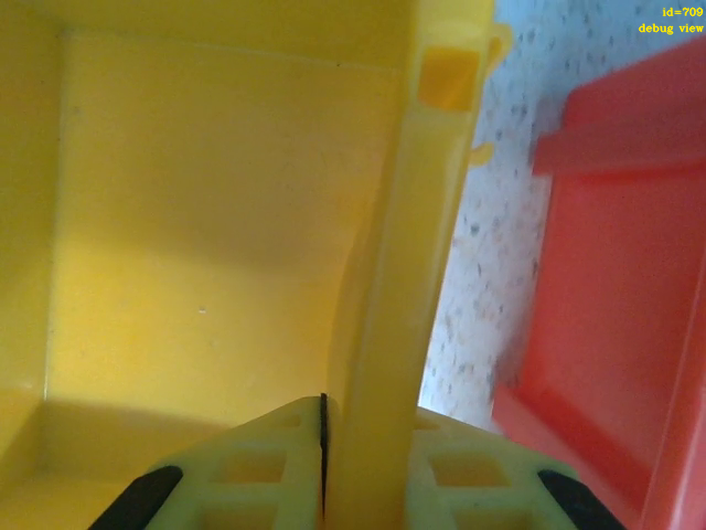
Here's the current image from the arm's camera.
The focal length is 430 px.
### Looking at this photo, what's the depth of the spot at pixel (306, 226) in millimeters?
~132 mm

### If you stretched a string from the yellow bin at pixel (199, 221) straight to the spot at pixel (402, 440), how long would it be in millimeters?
~98 mm

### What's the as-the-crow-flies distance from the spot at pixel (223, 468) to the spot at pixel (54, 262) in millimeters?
~102 mm

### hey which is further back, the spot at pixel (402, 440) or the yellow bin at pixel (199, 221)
the yellow bin at pixel (199, 221)

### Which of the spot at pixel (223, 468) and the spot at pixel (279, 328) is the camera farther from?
the spot at pixel (279, 328)

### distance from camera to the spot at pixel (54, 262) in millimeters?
~130 mm

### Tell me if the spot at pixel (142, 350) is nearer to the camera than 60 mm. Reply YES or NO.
NO

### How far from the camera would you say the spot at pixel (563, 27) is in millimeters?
~146 mm

